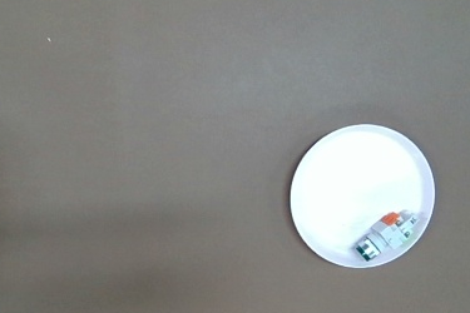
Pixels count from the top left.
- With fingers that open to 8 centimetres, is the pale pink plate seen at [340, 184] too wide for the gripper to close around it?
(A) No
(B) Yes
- B
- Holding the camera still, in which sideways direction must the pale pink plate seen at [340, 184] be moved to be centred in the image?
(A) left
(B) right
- A
